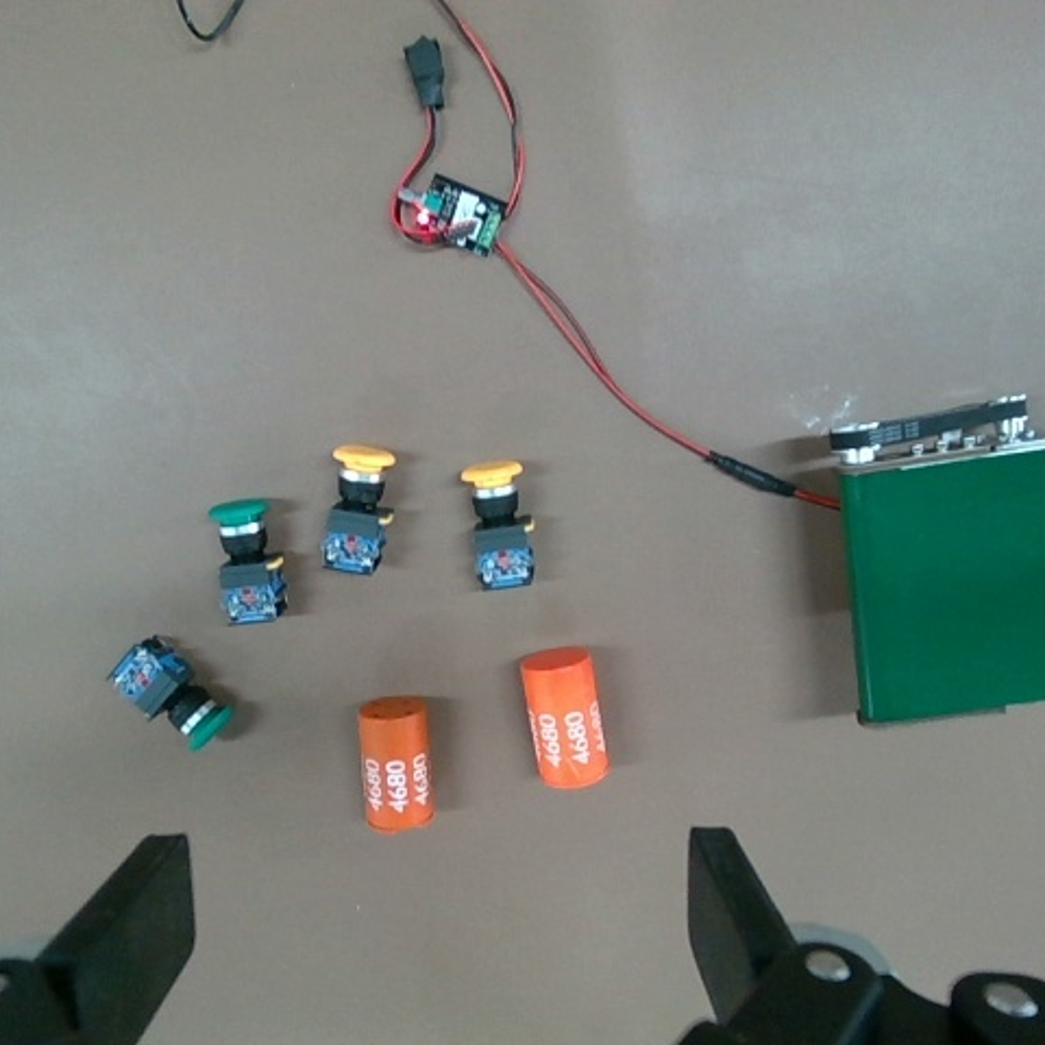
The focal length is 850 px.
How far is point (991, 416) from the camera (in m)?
0.49
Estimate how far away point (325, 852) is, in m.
0.60
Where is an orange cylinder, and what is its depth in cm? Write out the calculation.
Pixel: (392, 723)
Opposite edges: (390, 697), (401, 831)
Span in pixels = sqrt((401 - 390)^2 + (831 - 697)^2) = 134 px
True span: about 8.7 cm
Depth = focal length * true span / span in pixels = 850 * 8.7 / 134 = 55.2 cm
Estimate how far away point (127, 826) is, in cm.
60.7
